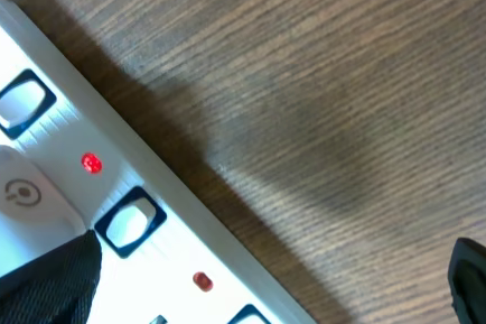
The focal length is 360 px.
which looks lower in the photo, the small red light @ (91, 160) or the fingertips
the fingertips

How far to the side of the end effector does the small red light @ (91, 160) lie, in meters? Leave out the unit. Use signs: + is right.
-0.060

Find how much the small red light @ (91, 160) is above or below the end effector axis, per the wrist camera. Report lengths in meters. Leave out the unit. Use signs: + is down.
-0.010

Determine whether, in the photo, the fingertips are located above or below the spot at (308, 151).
below

